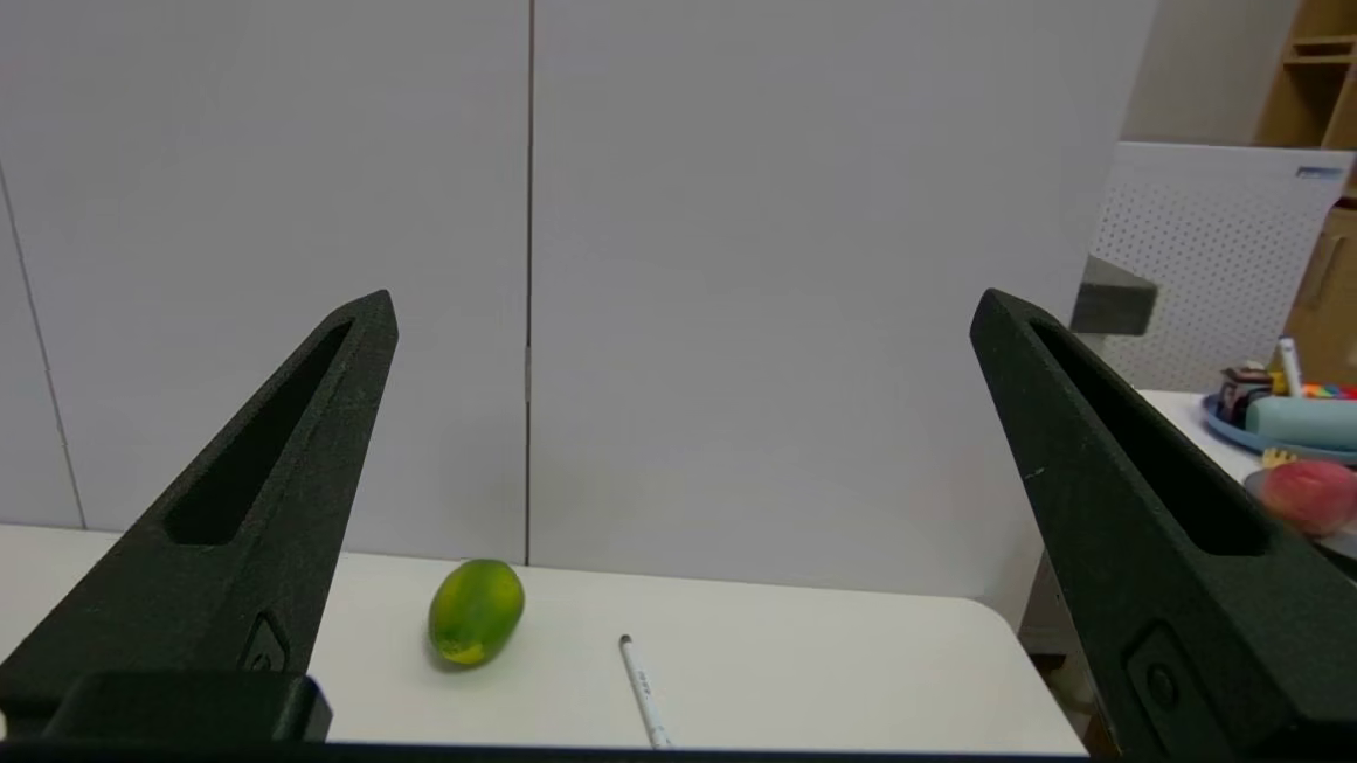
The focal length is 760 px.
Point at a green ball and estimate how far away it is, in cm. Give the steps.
Pixel: (476, 610)
Opposite edges: (444, 663), (504, 562)
Apparent span = √((504 - 444)² + (663 - 562)²) = 117 px
Actual span ≈ 7.9 cm
Distance = focal length · actual span / apparent span = 760 · 7.9 / 117 = 51.3 cm
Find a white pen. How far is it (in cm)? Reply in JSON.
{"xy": [644, 693], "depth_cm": 53.4}
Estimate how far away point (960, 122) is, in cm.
50.0
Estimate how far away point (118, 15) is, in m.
0.506
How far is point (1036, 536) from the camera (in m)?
0.623
